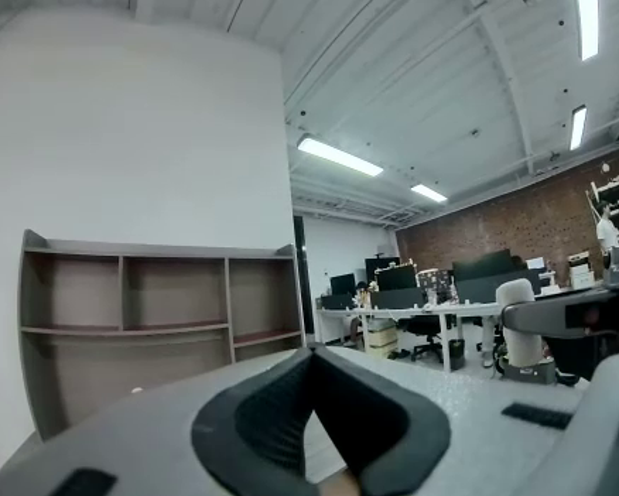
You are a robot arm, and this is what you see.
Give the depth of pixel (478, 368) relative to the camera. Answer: 197 cm
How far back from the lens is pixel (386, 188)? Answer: 401 cm
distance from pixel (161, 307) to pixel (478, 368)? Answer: 311 cm
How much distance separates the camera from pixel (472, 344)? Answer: 274 cm
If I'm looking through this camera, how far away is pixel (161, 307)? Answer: 63 cm
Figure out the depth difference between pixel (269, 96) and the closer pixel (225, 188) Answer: 28 cm
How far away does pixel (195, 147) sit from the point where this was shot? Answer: 81 cm
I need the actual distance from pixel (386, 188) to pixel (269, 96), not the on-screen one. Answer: 338 cm
